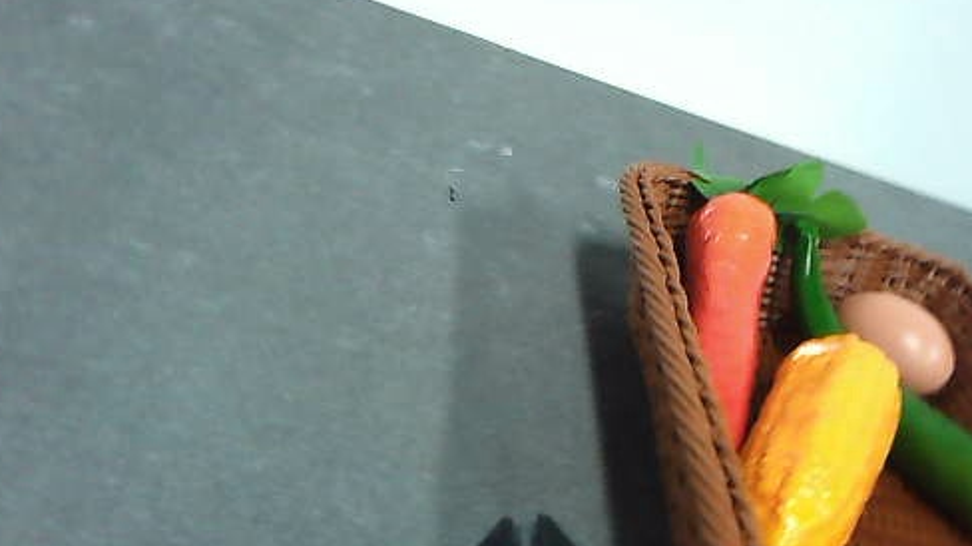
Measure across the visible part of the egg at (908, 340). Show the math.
True size ≈ 5.5 cm
Edge pixels: (861, 293), (948, 380)
Size in pixels = sqrt((948 - 861)^2 + (380 - 293)^2) = 123 px
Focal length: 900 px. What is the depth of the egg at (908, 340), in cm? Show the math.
Distance = focal length * true size / size in pixels = 900 * 5.5 / 123 = 40.2 cm
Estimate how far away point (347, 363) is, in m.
0.335
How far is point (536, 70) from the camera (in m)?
0.708
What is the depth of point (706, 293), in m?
0.370
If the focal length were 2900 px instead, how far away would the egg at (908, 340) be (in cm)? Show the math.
Distance = focal length * true size / size in pixels = 2900 * 5.5 / 123 = 129.7 cm
